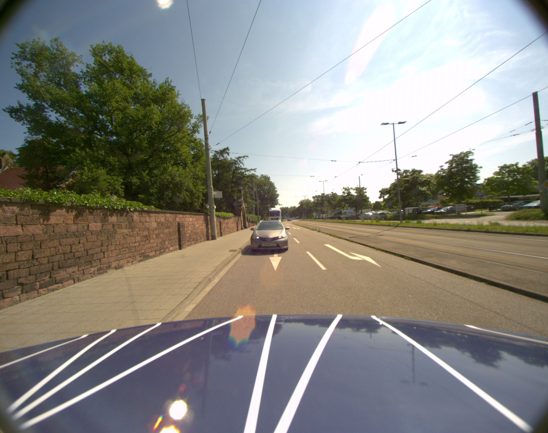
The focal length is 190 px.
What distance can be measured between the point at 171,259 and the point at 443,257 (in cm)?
1034

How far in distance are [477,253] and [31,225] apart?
1270cm

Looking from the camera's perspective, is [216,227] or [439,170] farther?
[439,170]

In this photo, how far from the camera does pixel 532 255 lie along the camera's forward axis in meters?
6.07

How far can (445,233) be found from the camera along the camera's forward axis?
1227 centimetres

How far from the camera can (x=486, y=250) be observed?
7201mm

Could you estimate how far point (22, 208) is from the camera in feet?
12.6

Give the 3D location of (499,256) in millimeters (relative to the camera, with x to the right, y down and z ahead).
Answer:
(7323, 1241, 6277)

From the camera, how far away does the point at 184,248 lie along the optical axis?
10.4 metres

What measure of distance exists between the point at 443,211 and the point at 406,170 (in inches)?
359

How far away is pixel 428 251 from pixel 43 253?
11879 millimetres

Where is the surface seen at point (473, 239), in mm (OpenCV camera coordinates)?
(9899, 1028, 9615)

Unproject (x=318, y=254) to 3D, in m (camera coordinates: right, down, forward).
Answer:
(1.92, 1.60, 8.58)

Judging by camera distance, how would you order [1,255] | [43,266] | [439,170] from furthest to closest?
[439,170] > [43,266] > [1,255]

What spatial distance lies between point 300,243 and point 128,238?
8.70 metres

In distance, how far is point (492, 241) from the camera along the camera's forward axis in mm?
8619

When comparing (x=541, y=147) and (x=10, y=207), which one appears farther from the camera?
(x=541, y=147)

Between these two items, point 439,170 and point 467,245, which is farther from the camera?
point 439,170

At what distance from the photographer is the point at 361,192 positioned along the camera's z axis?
51961mm

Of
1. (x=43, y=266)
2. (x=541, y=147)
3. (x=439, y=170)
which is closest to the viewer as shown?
(x=43, y=266)

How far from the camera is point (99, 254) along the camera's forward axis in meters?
5.50

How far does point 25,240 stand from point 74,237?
94 cm

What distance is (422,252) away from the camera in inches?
295
